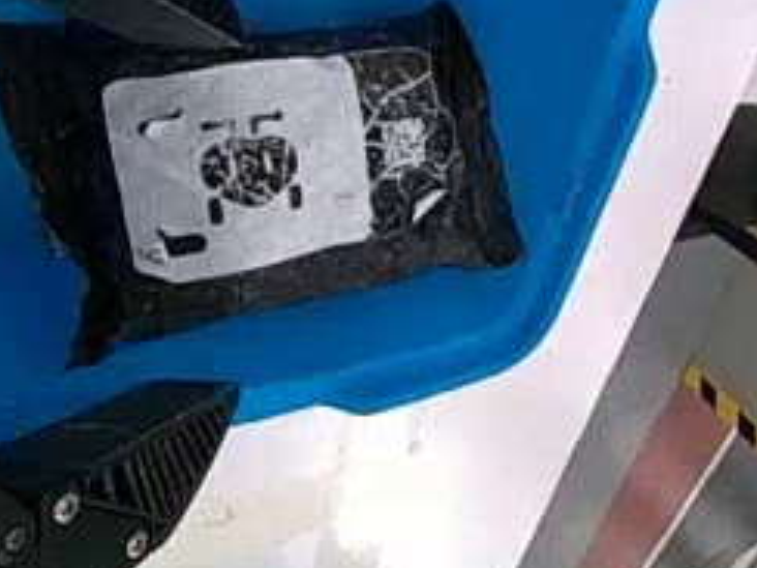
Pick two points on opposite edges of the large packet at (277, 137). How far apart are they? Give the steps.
True span ≈ 12.7 cm
Opposite edges: (39, 194), (486, 89)
Span in the image = √((486 − 39)² + (194 − 89)²) = 459 px
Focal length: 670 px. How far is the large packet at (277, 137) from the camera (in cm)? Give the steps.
Distance = focal length × true span / span in the image = 670 × 12.7 / 459 = 18.5 cm
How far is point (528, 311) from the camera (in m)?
0.241
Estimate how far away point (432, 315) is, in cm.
23.2
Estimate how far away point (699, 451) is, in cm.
334.8
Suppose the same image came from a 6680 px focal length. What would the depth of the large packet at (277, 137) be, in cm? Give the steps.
Distance = focal length × true span / span in the image = 6680 × 12.7 / 459 = 184.8 cm
